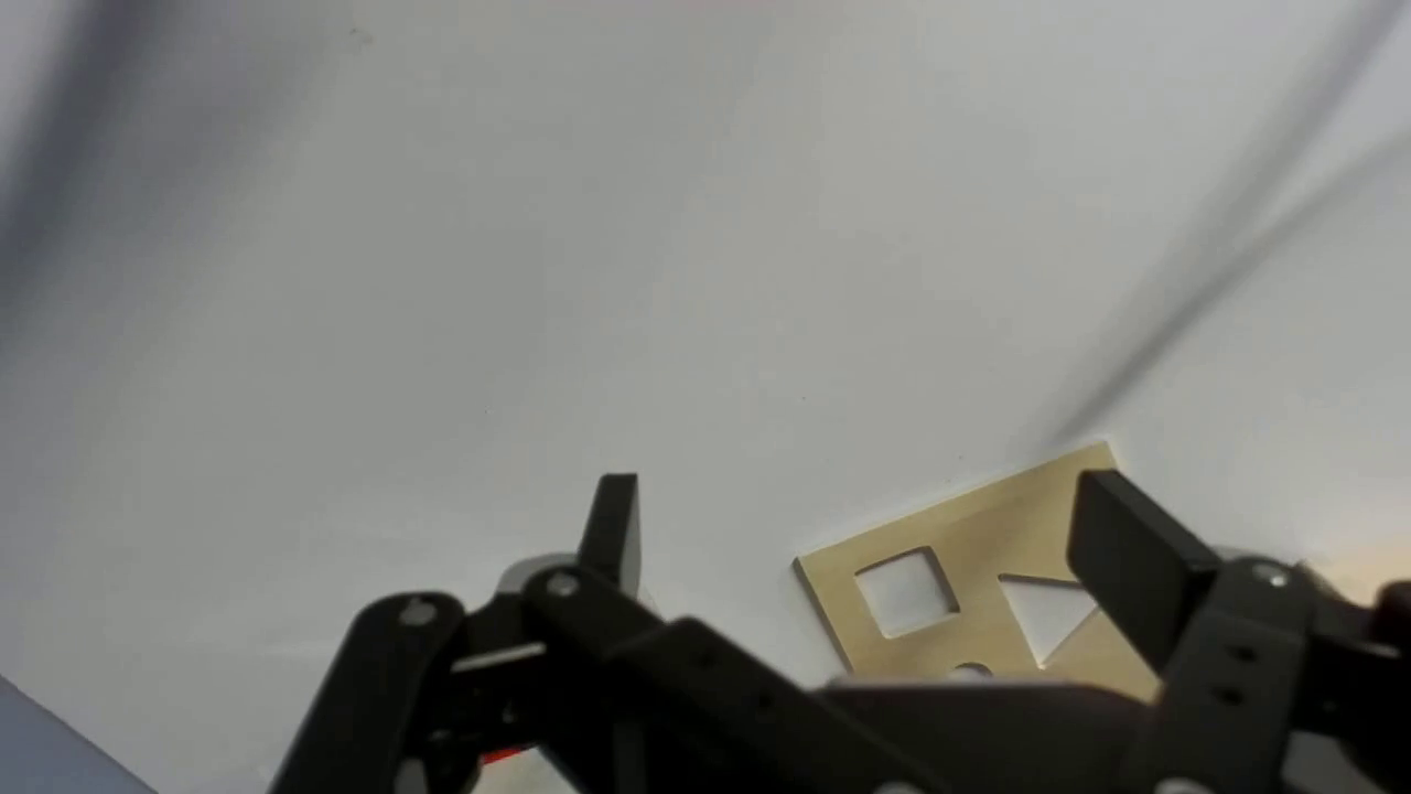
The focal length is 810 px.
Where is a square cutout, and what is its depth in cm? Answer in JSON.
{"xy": [904, 586], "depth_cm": 34.5}
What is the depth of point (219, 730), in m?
0.437
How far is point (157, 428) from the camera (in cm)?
39.3
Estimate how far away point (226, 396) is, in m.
0.381
